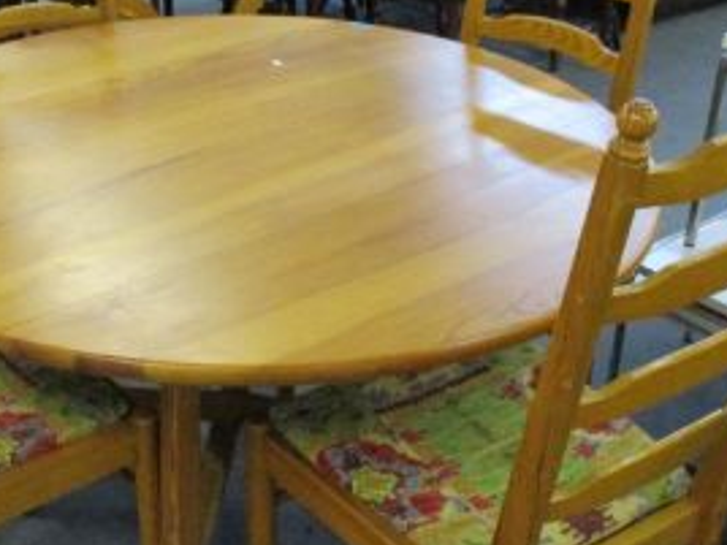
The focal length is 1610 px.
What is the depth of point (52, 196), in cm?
212.8
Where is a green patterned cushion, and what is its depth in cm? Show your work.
Location: (457, 456)
Edges: (272, 418), (679, 494)
Span in pixels = √((679 - 272)² + (494 - 418)²) = 414 px
True span ≈ 54.2 cm
Depth = focal length · true span / span in pixels = 1610 · 54.2 / 414 = 210.8 cm
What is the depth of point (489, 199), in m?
2.11
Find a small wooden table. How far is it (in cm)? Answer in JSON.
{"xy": [221, 220], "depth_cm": 207.7}
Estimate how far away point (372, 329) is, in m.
1.88
